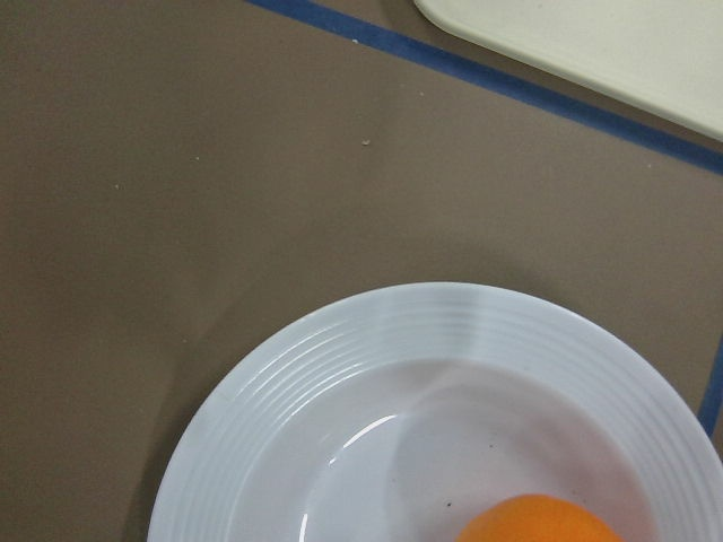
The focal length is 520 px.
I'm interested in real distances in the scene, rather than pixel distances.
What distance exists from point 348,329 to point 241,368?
0.043 m

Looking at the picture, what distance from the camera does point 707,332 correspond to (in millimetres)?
245

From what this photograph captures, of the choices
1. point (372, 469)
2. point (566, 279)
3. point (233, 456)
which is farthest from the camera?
point (566, 279)

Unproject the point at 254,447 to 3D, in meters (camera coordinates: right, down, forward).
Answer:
(-0.041, 0.066, 0.199)

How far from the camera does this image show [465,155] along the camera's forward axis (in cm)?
23.7

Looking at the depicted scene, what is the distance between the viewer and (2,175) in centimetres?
22.2

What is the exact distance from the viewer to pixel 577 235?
240mm

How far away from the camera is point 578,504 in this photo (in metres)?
0.226

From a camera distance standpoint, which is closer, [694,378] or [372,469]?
[372,469]

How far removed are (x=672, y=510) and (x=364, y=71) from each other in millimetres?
225

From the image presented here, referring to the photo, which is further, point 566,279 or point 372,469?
point 566,279

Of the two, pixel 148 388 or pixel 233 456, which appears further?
pixel 148 388

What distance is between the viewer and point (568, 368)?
0.206 m

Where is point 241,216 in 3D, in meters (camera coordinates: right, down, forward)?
(-0.053, -0.025, 0.230)

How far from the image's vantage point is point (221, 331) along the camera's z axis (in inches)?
8.99

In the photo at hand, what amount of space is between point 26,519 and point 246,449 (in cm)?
10.9

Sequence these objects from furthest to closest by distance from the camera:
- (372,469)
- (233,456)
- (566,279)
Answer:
1. (566,279)
2. (372,469)
3. (233,456)

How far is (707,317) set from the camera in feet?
0.803

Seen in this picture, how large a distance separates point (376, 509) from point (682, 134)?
0.219 meters

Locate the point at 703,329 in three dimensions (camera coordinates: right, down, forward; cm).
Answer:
(16.0, 2.6, 24.4)

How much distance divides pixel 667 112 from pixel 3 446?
322 millimetres

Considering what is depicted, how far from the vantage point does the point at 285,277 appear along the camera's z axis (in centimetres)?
23.1

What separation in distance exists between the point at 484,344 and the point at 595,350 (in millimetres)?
44
